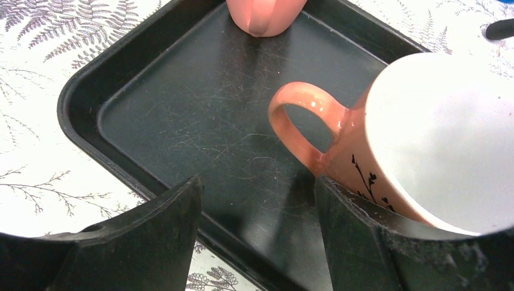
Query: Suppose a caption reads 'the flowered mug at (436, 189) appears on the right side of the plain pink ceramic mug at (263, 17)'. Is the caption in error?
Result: no
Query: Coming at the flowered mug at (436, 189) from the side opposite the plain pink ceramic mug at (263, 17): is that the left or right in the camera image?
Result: right
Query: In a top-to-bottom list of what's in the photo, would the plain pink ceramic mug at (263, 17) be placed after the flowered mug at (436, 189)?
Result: no
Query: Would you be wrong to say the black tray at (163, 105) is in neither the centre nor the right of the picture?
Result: no
